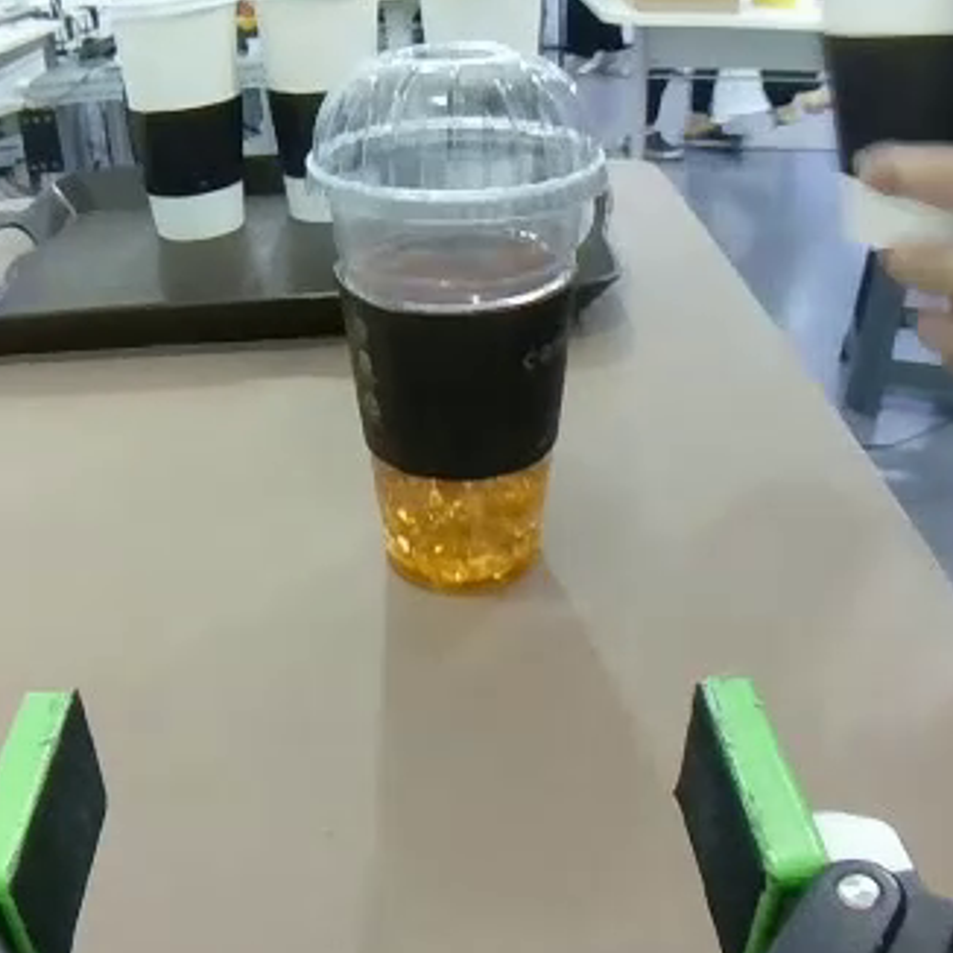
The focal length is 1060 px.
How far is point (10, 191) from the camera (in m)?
2.949
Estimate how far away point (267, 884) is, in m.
0.259
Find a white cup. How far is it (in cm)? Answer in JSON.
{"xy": [173, 24], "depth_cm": 61.3}
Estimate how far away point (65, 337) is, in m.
0.552
